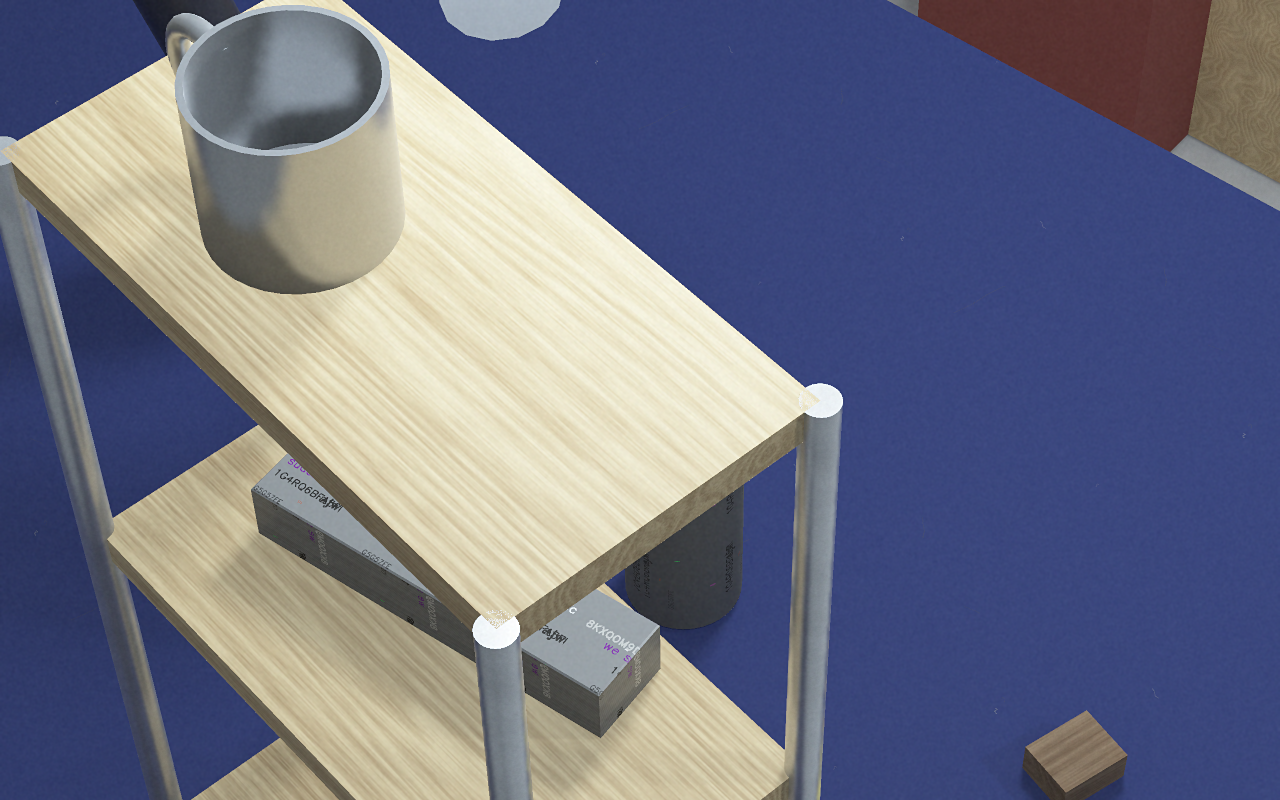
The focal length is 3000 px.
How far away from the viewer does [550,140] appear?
6.329 feet

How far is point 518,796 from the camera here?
112.1cm

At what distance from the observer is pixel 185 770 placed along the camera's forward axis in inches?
64.11

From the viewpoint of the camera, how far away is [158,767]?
5.055 ft

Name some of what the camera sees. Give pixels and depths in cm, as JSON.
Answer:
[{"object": "block", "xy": [1074, 759], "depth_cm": 160.0}]

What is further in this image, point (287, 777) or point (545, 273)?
point (287, 777)

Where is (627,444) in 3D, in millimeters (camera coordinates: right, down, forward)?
(-5, 16, 1103)

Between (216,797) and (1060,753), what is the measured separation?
450mm

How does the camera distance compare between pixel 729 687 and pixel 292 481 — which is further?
pixel 729 687

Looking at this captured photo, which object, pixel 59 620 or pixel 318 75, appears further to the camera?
pixel 59 620

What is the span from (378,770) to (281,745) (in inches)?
12.50

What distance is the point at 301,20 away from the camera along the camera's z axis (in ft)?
3.77

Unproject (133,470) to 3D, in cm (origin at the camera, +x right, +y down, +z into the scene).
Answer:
(-29.7, 4.1, 176.2)

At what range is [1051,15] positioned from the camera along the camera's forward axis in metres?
2.78

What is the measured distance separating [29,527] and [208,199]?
651 mm

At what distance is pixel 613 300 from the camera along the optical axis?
3.768 ft

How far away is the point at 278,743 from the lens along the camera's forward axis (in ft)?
5.31

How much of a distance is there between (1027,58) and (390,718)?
5.426 feet
